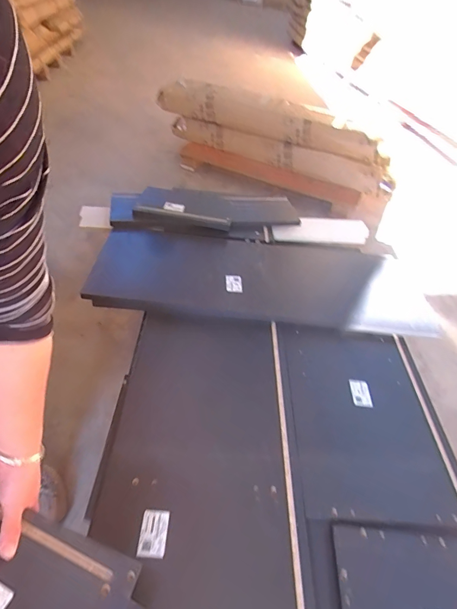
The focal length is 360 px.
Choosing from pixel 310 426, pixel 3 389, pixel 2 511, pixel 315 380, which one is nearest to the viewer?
pixel 3 389

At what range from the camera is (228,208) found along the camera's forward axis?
1.201 meters

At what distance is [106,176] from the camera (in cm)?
204.1

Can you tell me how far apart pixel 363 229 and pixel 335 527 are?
36.85 inches

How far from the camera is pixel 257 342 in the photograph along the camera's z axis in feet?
2.832

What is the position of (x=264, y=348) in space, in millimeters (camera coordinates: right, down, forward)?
(84, 104, 854)

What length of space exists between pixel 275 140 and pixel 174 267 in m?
1.093

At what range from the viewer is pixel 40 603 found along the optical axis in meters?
0.411

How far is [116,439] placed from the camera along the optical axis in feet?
2.295

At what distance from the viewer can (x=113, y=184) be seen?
2038 millimetres

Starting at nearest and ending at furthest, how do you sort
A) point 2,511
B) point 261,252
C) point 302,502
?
point 2,511 < point 302,502 < point 261,252

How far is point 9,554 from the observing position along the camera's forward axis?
426 millimetres

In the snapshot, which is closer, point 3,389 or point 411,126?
point 3,389

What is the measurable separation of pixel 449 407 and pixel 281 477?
70.0 centimetres

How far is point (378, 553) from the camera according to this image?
0.573 metres

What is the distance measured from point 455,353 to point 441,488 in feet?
2.201

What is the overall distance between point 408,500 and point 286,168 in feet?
5.143

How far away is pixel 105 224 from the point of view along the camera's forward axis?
3.532 feet

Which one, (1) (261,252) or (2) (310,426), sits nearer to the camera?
(2) (310,426)

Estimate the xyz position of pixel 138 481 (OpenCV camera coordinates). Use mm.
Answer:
(-157, 308, 628)

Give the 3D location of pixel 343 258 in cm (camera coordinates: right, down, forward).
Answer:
(36.1, -14.5, 112.6)

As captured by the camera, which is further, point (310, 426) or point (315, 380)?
point (315, 380)

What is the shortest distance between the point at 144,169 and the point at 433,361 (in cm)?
171.8
